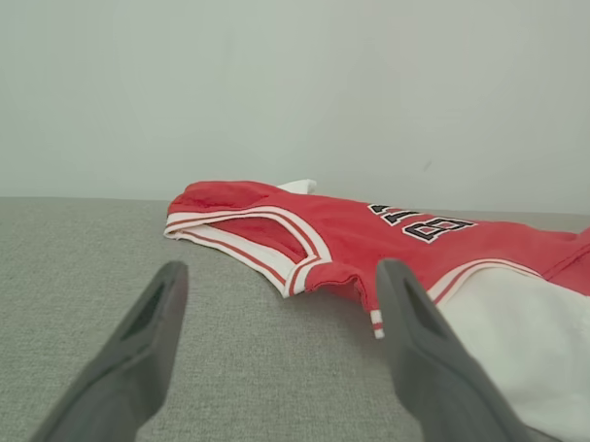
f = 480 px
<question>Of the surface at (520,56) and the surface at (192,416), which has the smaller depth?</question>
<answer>Of the surface at (520,56) and the surface at (192,416), the camera is closer to the surface at (192,416).</answer>
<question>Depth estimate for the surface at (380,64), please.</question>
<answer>Along the camera's viewing axis, the surface at (380,64) is 0.590 m out.</answer>
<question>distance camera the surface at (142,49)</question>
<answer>As far as I can tell, the surface at (142,49) is 0.559 m from the camera.</answer>
